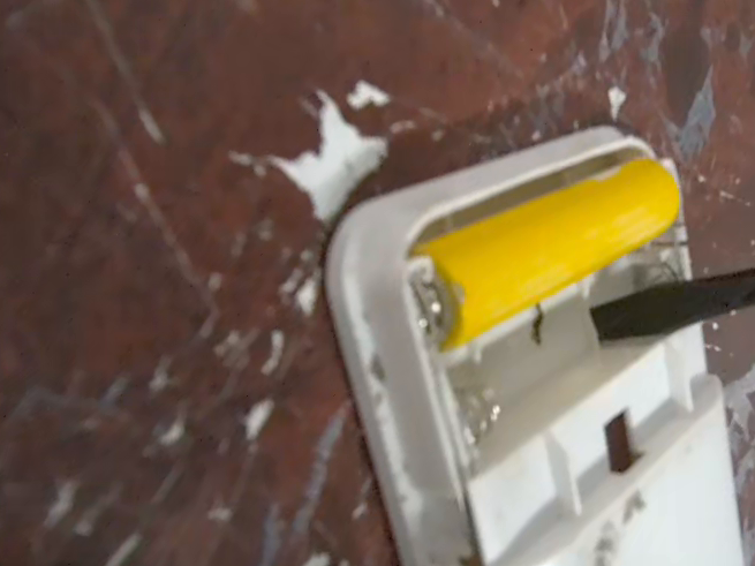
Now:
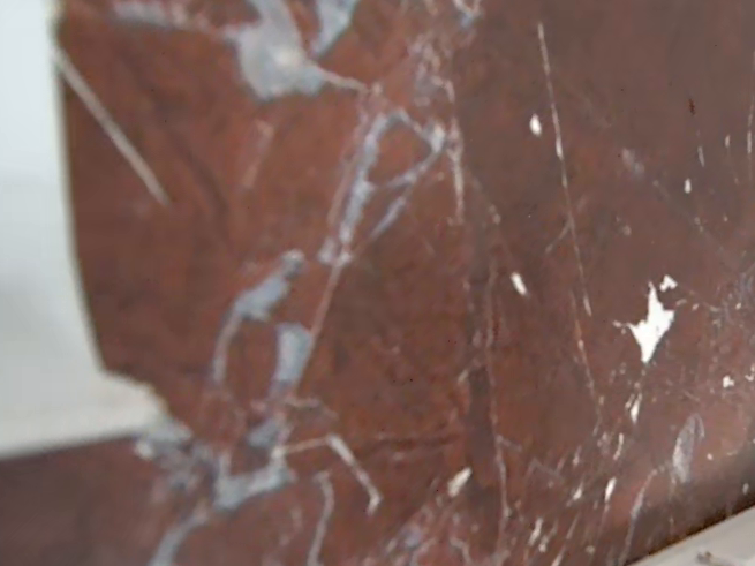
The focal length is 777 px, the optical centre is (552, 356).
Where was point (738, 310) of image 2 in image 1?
[537, 141]
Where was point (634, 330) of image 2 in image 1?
[288, 168]
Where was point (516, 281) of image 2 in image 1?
out of view
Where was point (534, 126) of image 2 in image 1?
out of view
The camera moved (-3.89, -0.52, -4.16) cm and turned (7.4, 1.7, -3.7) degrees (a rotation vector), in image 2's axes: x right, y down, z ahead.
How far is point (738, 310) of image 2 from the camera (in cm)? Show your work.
Match in image 1: (537, 141)
Lens distortion: small, but non-square pixels can throw off triangulation
Depth ≈ 14.7 cm
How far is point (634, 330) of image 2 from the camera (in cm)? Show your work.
Match in image 1: (288, 168)
Lens distortion: small, but non-square pixels can throw off triangulation
Depth ≈ 11.7 cm
